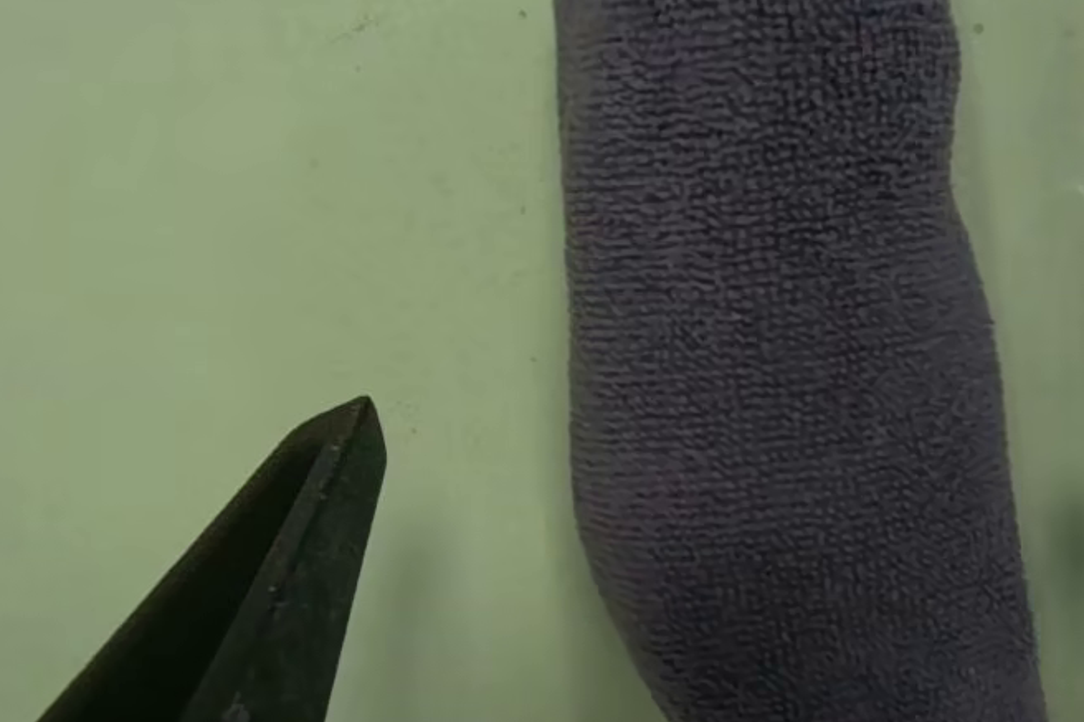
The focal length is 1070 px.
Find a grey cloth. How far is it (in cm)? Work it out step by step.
Location: (789, 405)
Endpoints: (572, 380), (989, 325)
Size in the image = √((989 − 572)² + (380 − 325)²) = 421 px
True size ≈ 5.2 cm
Distance = focal length × true size / size in the image = 1070 × 5.2 / 421 = 13.2 cm
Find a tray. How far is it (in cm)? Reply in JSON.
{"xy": [104, 129], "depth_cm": 18.1}
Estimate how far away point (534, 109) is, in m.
0.17
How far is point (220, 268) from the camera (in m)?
0.18
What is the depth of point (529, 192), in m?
0.17
